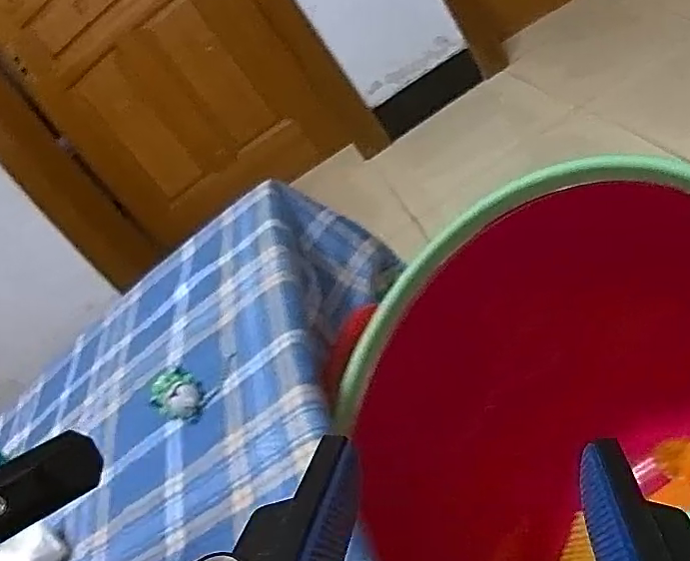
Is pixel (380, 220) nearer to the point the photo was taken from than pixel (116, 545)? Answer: No.
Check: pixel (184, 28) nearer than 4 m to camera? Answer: Yes.
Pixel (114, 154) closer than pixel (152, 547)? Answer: No.
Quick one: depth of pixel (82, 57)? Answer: 1.81 m, roughly.
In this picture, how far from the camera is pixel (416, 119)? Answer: 1.85 m or so.
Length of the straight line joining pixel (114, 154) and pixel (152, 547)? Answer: Roughly 1.94 m in a straight line.
